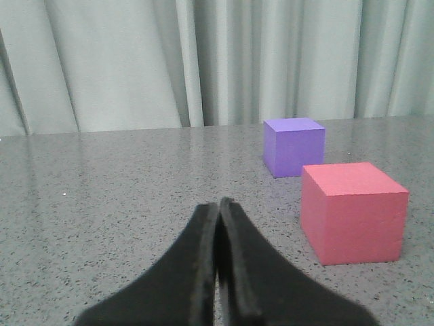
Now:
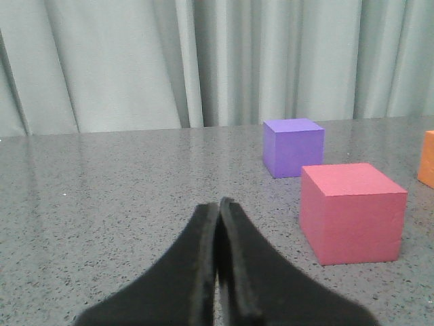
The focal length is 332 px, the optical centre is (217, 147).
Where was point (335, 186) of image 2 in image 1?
[336, 186]
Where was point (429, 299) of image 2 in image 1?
[430, 299]
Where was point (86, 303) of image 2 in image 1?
[86, 303]
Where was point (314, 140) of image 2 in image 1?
[315, 139]
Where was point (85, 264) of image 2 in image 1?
[85, 264]
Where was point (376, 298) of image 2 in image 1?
[377, 298]
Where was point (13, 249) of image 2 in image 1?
[12, 249]
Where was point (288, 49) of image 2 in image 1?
[289, 49]
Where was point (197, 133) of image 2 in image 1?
[197, 132]
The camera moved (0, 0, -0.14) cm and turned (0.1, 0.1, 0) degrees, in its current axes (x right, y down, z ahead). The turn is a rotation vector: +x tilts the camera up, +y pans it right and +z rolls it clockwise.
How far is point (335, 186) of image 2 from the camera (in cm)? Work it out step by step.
In image 1: (336, 186)
Lens distortion: small
Without the rotation = (336, 186) rotated by (-0.1, -0.1, 0) degrees = (335, 187)
Shift in y = 187 - 186 = 1 px, too small to triangulate
Depth by eye ≈ 25.2 cm
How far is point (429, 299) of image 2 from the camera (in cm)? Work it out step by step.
In image 1: (430, 299)
Lens distortion: small
Without the rotation = (430, 299) rotated by (-0.1, -0.1, 0) degrees = (429, 300)
Shift in y = 300 - 299 = 1 px, too small to triangulate
Depth by eye ≈ 21.9 cm
